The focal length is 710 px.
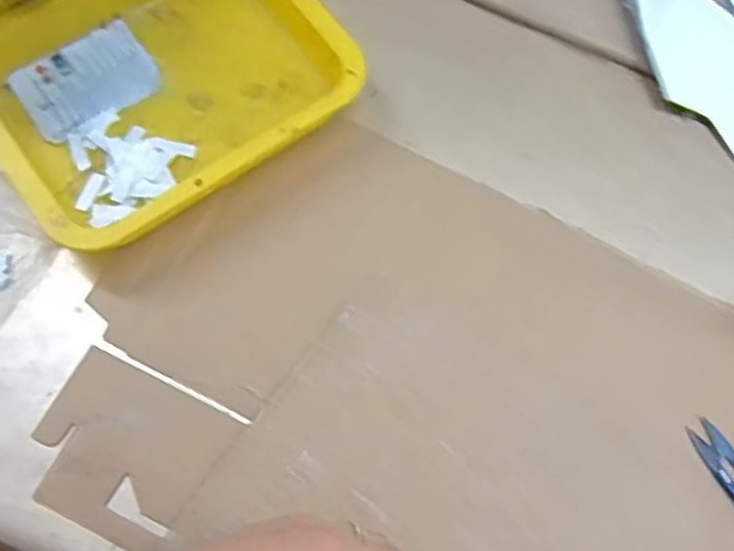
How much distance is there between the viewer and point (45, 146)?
0.550 m

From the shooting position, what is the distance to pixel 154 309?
1.681 feet

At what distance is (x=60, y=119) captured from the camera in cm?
55.6

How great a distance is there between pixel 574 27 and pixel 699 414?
32.4 centimetres

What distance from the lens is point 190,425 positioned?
47.1 cm

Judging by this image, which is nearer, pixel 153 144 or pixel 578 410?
pixel 578 410

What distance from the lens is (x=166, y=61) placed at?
1.914ft

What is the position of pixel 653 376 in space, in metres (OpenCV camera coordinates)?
(0.201, 0.074, 0.499)

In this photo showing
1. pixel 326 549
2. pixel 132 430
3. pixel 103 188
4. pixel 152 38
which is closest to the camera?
pixel 326 549

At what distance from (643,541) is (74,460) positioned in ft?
1.261

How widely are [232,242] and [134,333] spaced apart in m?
0.096

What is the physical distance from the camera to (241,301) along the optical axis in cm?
51.3

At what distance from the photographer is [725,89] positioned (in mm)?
587

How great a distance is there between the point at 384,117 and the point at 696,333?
28.0 centimetres

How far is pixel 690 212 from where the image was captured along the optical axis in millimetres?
578

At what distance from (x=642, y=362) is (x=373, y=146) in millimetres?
254

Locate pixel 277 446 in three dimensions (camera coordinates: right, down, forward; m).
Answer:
(-0.060, 0.116, 0.465)

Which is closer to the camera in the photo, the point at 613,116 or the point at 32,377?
the point at 32,377

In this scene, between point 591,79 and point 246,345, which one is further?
point 591,79

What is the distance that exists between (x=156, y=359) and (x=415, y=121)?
268mm

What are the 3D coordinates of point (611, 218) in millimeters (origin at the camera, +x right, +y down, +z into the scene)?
(194, -41, 584)

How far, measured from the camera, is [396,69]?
0.584 meters

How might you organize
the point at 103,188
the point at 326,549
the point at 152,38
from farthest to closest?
the point at 152,38 > the point at 103,188 > the point at 326,549
